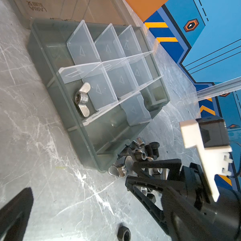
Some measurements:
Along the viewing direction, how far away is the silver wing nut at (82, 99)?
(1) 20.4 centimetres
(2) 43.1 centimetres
1
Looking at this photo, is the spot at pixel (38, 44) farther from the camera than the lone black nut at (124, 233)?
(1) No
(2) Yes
1
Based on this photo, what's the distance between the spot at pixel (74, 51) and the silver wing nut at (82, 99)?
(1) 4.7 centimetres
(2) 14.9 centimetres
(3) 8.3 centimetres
3
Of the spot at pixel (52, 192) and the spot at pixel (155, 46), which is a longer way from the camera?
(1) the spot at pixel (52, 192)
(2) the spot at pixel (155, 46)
2
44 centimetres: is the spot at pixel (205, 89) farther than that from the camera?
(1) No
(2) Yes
2
